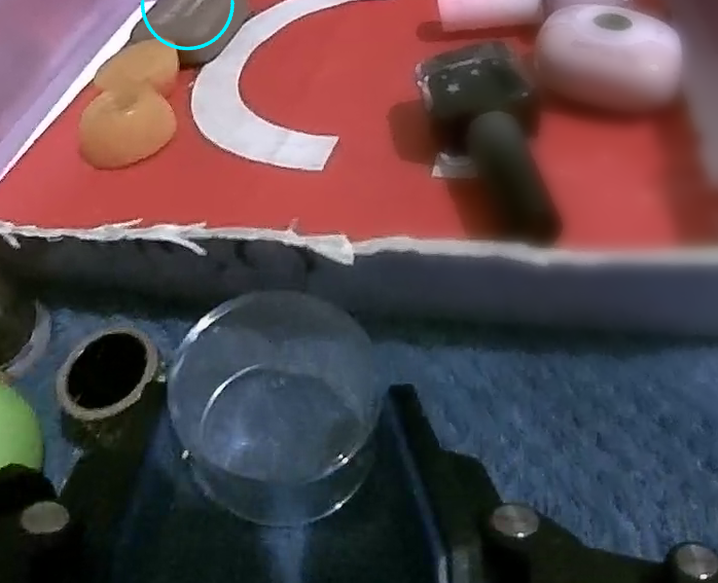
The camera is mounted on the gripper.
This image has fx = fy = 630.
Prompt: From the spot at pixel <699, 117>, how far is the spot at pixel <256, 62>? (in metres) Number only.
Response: 0.177

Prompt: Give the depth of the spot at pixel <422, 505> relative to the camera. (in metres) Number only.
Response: 0.090

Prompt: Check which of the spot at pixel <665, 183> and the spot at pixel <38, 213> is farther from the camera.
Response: spot at pixel <38, 213>

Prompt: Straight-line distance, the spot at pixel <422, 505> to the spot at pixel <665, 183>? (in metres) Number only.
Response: 0.128

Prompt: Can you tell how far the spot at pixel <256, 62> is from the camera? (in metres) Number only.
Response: 0.251

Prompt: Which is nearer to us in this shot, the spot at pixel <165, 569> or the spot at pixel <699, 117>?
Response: spot at pixel <165, 569>

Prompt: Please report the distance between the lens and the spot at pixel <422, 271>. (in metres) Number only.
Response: 0.129

